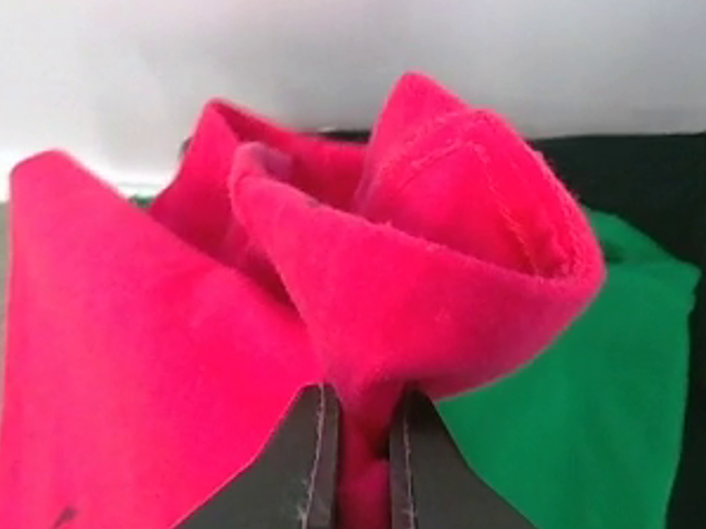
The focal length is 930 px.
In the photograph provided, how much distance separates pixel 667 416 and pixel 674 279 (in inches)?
1.87

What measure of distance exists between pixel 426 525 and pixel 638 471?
0.696 feet

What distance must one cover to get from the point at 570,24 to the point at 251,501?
255 millimetres

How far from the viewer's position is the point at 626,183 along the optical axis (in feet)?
1.109

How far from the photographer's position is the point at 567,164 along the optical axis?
1.132ft

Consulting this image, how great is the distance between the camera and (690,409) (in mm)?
309

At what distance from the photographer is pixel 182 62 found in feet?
1.174

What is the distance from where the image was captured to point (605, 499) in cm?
27.5

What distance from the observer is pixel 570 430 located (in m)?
0.284

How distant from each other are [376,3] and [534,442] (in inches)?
6.01

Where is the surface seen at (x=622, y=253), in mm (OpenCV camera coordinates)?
(93, -4, 315)

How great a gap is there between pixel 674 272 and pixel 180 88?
0.669ft

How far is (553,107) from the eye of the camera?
36.2 cm

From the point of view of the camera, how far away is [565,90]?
1.149 ft

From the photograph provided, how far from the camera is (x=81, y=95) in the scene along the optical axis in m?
0.390

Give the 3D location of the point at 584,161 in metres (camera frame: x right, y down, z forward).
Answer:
(0.087, -0.038, 0.345)

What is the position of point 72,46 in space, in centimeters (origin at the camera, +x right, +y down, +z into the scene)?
(-10.6, -8.2, 35.5)

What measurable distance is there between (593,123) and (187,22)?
0.162 metres
